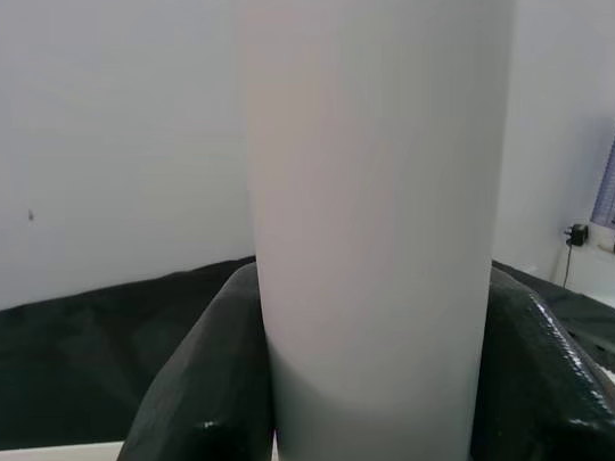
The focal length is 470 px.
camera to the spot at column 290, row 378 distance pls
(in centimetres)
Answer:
6.6 cm
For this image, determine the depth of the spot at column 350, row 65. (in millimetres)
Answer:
55 mm
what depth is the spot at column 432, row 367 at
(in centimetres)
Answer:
6.0 cm
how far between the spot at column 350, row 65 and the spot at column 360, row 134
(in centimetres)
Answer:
0.8 cm
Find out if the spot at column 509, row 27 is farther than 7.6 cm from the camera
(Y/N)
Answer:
N
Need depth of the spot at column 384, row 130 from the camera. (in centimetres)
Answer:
5.5 cm
